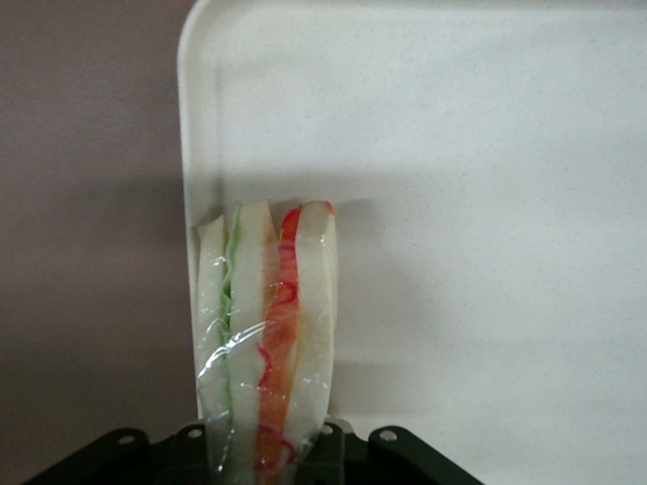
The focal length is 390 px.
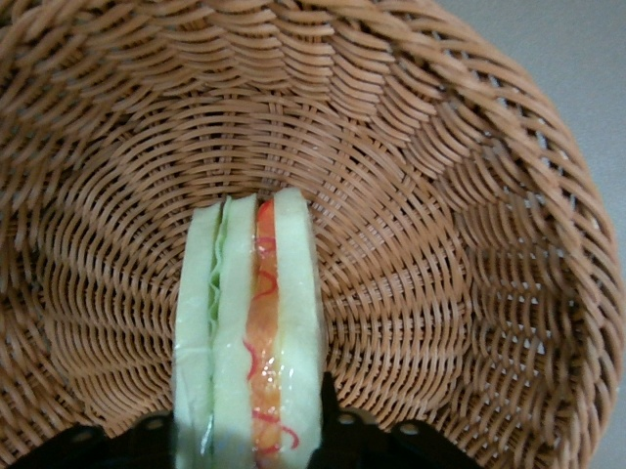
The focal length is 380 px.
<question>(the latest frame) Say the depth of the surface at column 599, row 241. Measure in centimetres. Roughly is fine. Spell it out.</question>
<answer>Twelve centimetres</answer>
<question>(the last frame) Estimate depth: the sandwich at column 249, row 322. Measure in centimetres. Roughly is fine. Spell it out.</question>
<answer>Twelve centimetres</answer>
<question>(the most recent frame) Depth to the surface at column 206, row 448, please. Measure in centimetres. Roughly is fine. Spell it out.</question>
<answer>Eleven centimetres</answer>
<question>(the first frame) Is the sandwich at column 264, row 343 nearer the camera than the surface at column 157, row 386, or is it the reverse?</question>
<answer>The sandwich at column 264, row 343</answer>
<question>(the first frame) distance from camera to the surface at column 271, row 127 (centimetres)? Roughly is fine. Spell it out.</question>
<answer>Sixteen centimetres</answer>
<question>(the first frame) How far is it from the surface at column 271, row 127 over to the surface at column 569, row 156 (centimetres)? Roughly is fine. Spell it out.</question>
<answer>Twelve centimetres</answer>
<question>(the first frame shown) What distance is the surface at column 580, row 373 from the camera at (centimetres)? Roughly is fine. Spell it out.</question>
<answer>Seventeen centimetres</answer>
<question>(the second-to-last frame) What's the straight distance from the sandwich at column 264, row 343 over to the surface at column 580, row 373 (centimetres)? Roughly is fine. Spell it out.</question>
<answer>Fifteen centimetres</answer>
